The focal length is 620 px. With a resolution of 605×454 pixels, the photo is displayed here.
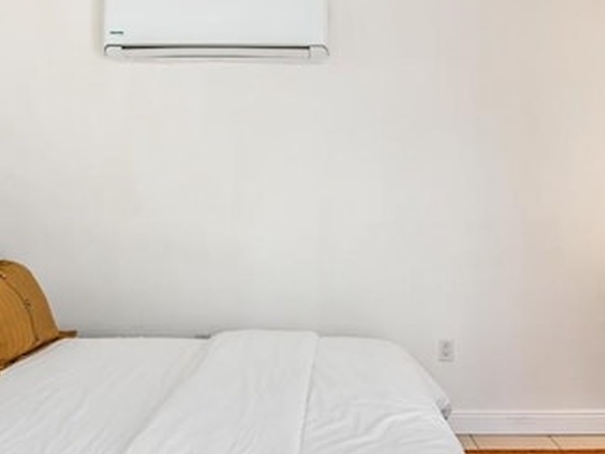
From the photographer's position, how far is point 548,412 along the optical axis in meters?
3.22

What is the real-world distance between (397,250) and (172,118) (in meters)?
1.39

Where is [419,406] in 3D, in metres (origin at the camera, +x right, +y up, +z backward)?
(0.36, -0.54, -1.87)

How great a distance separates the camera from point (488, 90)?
127 inches

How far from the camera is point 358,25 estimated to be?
3.28m

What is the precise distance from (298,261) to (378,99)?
965mm

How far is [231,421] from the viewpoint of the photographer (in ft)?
5.74

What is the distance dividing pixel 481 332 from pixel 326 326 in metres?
0.83

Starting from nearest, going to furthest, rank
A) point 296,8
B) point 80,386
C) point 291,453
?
point 291,453 < point 80,386 < point 296,8

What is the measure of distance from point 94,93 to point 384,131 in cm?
155

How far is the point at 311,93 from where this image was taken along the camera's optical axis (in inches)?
131

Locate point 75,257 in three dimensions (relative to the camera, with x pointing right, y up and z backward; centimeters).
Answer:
(-118, -16, -350)

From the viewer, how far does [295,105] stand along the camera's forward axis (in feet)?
10.9

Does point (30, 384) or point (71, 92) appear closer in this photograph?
point (30, 384)

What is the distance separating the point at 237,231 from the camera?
339 centimetres

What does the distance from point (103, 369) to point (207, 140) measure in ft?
4.55

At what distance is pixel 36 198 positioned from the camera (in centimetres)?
351

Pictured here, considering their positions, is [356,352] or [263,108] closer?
[356,352]

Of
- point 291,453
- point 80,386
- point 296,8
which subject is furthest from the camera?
point 296,8

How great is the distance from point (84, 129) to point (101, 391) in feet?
5.74

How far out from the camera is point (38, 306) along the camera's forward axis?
2.94 metres

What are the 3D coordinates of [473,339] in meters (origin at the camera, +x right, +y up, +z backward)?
(0.93, -0.61, -3.27)

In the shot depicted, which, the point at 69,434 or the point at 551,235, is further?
the point at 551,235
